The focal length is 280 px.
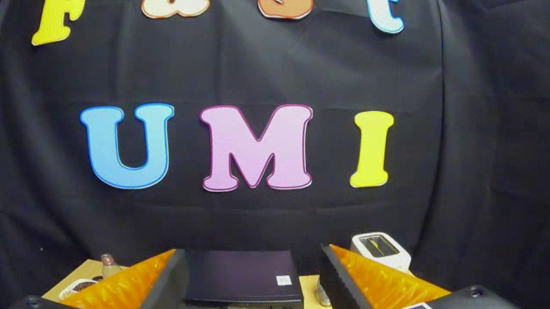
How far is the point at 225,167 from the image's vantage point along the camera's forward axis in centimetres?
81.4

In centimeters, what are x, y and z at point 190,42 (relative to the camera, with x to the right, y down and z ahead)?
(-24.6, -37.7, 73.5)

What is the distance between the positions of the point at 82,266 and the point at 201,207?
56.1 centimetres

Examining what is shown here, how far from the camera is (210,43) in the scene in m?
0.745

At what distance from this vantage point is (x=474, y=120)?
86.1cm

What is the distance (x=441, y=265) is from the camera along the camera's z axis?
94.2 centimetres

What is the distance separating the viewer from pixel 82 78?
0.703 metres

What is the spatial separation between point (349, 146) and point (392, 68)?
34.2cm

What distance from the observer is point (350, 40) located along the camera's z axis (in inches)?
31.76

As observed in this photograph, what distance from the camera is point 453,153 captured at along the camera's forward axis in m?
0.917

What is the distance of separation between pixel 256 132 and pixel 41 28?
35.37 inches

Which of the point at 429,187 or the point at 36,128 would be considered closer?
the point at 36,128

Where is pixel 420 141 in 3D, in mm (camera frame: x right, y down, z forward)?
(522, -44, 909)

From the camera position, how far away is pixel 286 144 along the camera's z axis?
2.719 ft

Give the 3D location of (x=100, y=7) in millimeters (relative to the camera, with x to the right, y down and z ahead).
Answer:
(-568, -543, 657)

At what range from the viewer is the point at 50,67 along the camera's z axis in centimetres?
66.9

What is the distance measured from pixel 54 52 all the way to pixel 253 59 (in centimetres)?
69.3

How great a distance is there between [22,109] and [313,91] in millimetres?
998

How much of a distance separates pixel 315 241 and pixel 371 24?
0.866 metres
